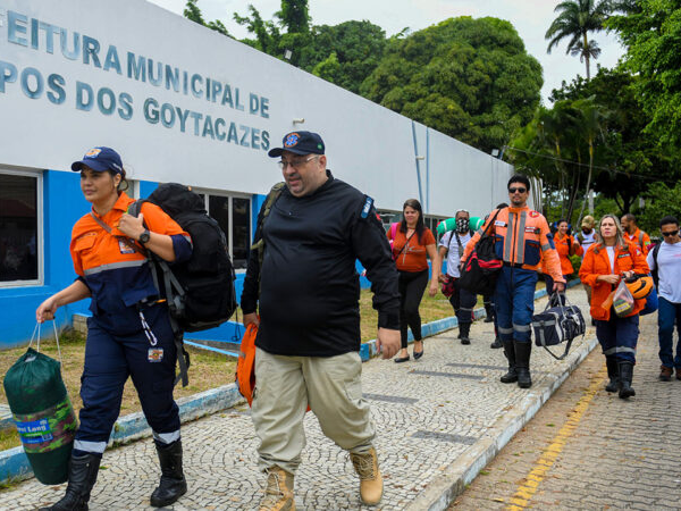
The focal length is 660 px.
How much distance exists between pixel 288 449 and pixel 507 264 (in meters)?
3.78

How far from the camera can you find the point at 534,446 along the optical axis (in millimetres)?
5149

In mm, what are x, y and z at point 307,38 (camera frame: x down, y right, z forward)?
(-12901, -1992, 38934)

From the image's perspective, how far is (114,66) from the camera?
9281mm

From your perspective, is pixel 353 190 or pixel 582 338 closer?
pixel 353 190

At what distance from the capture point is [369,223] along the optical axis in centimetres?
333

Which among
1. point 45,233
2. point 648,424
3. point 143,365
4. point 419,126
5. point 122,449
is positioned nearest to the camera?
point 143,365

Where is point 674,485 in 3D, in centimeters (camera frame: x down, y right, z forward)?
(148, 215, 427)

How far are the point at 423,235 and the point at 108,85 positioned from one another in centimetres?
505

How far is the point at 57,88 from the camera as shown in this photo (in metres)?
8.36

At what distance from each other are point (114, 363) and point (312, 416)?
8.13 feet

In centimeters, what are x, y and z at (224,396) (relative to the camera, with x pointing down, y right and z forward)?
(123, -101, 568)

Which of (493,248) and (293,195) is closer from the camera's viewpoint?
(293,195)

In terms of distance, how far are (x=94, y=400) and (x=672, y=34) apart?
18.0 metres

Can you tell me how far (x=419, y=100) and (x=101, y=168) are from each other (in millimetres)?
33695

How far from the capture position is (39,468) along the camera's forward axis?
3211 mm

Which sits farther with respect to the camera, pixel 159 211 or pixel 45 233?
pixel 45 233

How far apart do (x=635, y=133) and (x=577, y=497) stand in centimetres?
3380

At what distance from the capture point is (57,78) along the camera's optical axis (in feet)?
27.4

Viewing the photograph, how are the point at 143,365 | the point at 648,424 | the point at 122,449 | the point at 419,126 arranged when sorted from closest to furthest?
the point at 143,365 < the point at 122,449 < the point at 648,424 < the point at 419,126

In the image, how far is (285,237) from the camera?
132 inches

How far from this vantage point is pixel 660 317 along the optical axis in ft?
24.2

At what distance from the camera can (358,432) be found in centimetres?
341
